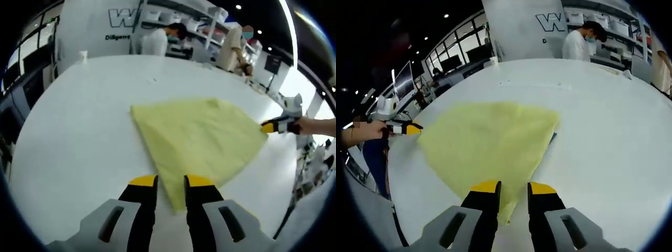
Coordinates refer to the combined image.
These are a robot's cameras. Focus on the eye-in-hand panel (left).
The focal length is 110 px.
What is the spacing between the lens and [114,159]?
0.152 metres

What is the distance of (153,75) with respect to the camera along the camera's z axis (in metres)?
0.443

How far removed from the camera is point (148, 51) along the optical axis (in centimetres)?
97.6

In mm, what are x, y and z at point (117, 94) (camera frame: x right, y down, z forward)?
(-151, -93, 283)

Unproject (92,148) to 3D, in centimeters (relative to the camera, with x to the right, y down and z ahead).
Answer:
(-13.2, 3.6, 15.3)

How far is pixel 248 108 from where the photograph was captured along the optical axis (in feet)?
1.472

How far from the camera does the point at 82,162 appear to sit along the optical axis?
0.129m

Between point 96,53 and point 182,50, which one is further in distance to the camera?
point 182,50

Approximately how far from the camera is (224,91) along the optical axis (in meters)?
0.512

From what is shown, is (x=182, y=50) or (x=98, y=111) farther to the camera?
(x=182, y=50)

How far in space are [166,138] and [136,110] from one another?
100mm

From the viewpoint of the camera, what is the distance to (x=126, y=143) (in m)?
0.179

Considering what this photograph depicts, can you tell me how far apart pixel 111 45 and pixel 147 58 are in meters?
1.756

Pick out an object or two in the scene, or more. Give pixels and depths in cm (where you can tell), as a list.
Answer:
- yellow garment [202, 139]: 21.7 cm
- white table [79, 132]: 16.5 cm
- white cup [82, 54]

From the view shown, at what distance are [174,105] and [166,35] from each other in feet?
3.852

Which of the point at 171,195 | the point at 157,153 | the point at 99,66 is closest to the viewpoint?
the point at 171,195

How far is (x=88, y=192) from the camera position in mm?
101

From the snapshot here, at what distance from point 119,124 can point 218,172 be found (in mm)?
205
